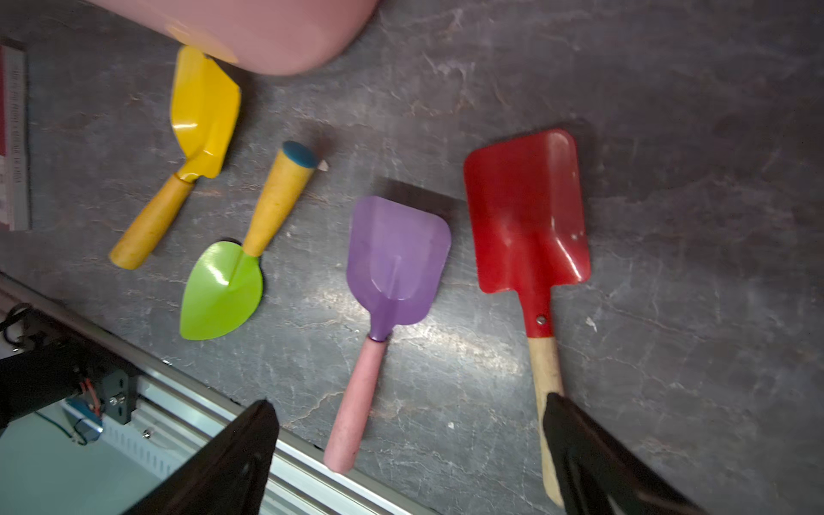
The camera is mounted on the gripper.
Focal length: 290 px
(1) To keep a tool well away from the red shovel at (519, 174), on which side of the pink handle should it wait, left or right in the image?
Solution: Left
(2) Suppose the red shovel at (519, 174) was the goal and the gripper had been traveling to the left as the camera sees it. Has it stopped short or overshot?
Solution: Overshot
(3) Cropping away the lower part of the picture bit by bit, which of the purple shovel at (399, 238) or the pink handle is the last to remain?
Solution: The purple shovel
